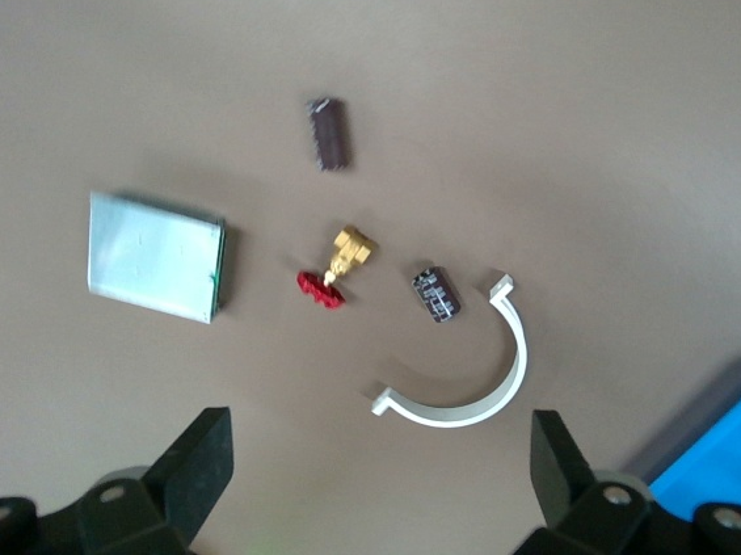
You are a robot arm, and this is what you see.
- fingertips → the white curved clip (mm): 380
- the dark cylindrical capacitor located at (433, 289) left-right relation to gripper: right
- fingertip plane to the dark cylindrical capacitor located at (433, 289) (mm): 314
